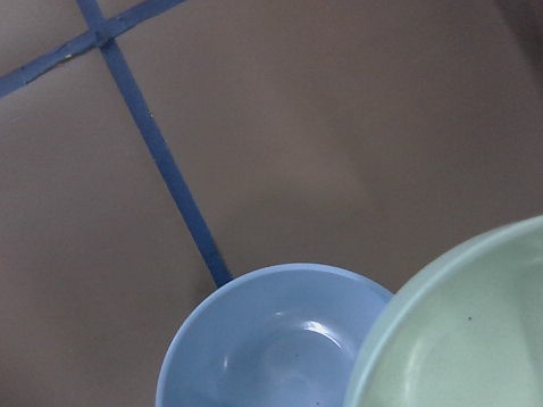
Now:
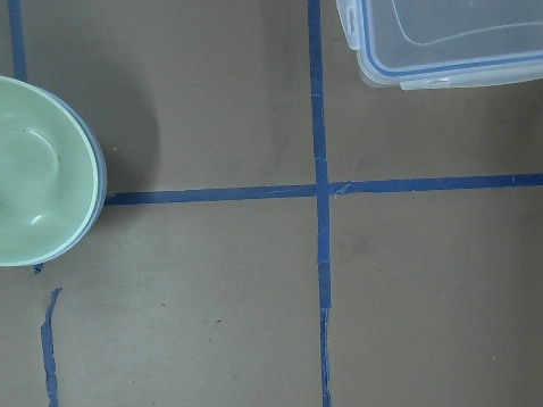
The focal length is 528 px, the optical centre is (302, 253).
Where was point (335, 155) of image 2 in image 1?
out of view
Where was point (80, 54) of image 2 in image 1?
[281, 191]
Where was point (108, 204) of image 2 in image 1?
hidden
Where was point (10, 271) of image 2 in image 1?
out of view
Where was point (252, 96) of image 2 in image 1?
out of view
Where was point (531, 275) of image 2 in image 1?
out of view
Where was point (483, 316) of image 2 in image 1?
out of view
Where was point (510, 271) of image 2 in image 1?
out of view
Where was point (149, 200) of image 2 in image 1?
hidden
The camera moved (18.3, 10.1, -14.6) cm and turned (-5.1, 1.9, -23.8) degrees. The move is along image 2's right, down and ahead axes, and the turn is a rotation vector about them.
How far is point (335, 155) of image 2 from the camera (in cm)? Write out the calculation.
Same point in image 1: out of view, so can't triangulate
Depth ≈ 44.3 cm
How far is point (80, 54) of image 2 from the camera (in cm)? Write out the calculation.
Same point in image 1: (281, 191)
Lens distortion: small
Without the rotation = (281, 191) rotated by (5.1, -1.9, 23.8) degrees = (300, 137)
Disparity in x = 300 - 80 = 220 px
Pixels from centre = 300 - 302 = -2 px
Depth = (focal length * move right - pixels from centre * move ahead) / disparity = (528 * 18.3 - (-2) * (-14.6)) / 220 = (9662.4 - 29.2) / 220 = 9633.2 / 220 = 43.8 cm
